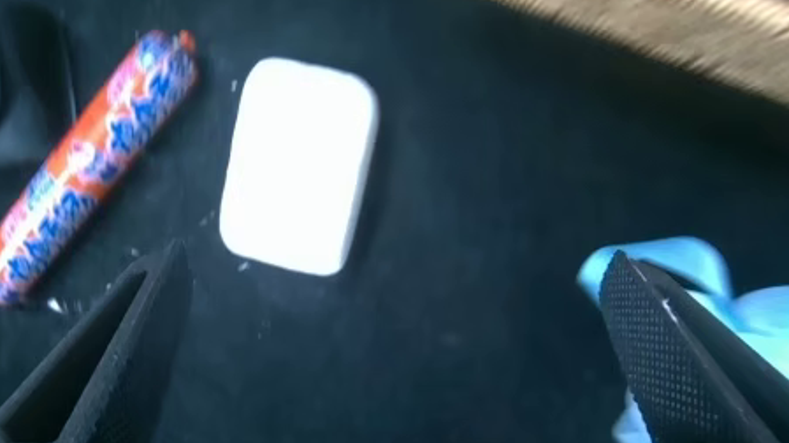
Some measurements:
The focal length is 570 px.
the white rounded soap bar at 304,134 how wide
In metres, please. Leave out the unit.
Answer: 0.060
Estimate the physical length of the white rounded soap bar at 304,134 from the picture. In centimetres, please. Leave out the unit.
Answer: 8.6
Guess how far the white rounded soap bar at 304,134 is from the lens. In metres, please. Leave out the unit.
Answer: 0.243
